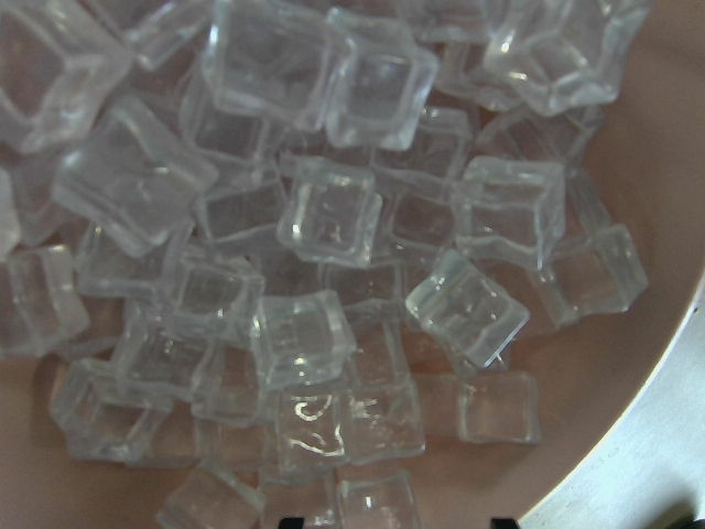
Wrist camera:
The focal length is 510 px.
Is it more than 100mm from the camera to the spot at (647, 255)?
Yes.
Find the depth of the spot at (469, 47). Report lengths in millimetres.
Approx. 117mm.
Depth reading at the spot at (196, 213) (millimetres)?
Approx. 127mm.
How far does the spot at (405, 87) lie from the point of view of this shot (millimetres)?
Approx. 112mm.
